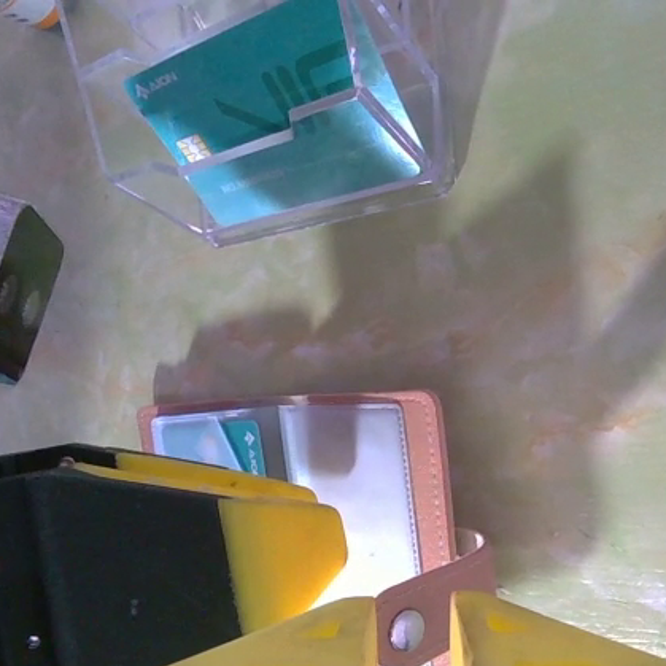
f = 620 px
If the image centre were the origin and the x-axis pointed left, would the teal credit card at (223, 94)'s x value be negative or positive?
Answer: positive
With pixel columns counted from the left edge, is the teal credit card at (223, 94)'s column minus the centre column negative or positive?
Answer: negative
